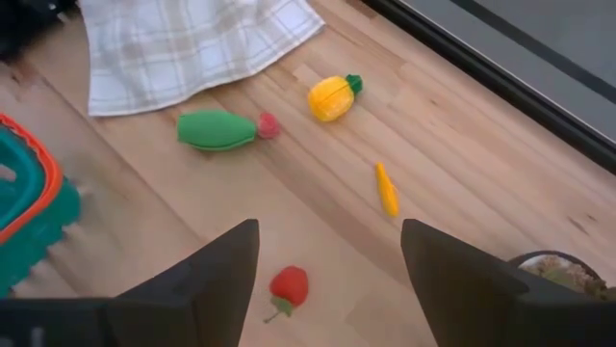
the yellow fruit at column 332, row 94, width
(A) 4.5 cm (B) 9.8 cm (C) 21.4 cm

(A)

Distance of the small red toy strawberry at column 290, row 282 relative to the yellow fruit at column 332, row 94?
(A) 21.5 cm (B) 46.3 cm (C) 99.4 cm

(A)

